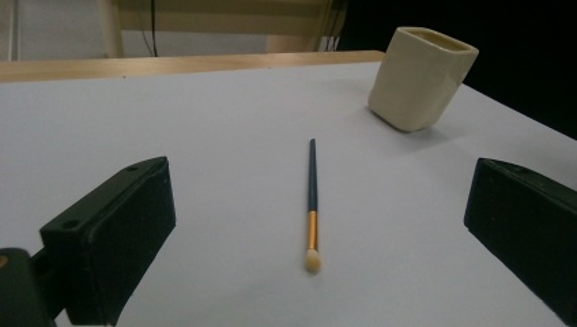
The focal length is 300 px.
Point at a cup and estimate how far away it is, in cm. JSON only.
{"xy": [427, 61], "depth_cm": 32.3}
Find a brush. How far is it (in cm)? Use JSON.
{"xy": [313, 258], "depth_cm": 19.8}
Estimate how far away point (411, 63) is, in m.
0.34
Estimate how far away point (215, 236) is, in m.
0.20
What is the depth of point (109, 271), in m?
0.06
